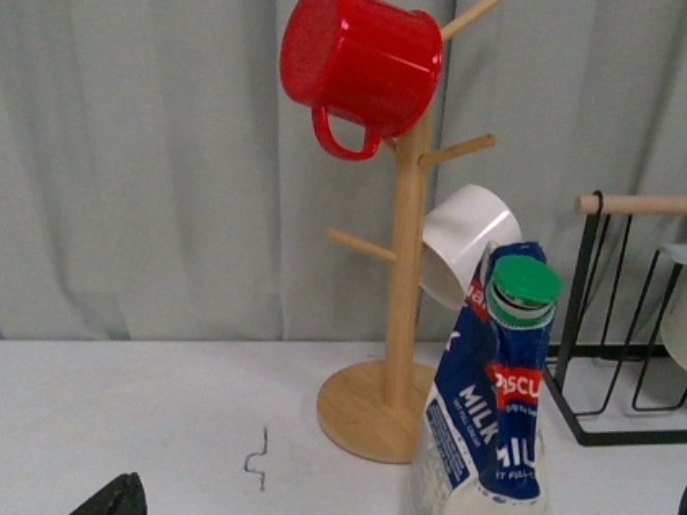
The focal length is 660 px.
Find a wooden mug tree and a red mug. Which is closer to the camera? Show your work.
Wooden mug tree: at (371, 402), depth ≈ 52.7 cm
Red mug: at (361, 58), depth ≈ 34.6 cm
Compare the depths: 34.6 < 52.7
Answer: red mug
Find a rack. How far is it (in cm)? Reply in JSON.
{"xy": [600, 381], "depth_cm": 58.0}
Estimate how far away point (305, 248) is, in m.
0.55
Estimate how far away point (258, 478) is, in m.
0.47
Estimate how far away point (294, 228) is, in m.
0.54
